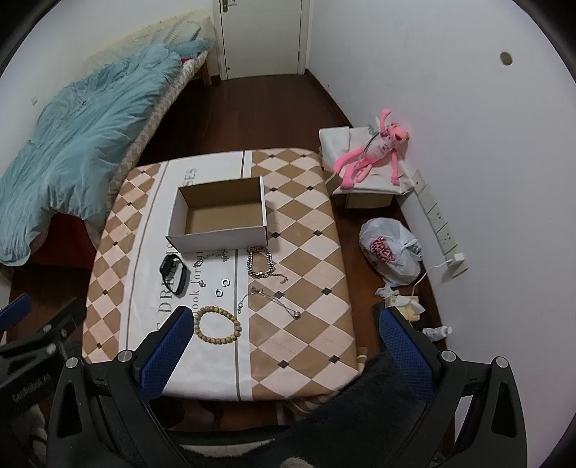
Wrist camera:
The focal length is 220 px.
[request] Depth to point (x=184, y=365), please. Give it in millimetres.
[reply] 312 millimetres
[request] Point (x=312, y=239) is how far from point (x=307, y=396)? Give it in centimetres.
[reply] 29.2 centimetres
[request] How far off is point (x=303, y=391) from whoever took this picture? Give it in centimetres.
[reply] 30.3 centimetres
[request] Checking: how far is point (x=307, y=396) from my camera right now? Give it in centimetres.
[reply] 30.5 centimetres
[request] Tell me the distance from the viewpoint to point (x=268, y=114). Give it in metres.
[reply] 1.471 metres
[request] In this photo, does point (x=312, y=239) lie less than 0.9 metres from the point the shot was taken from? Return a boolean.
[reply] true
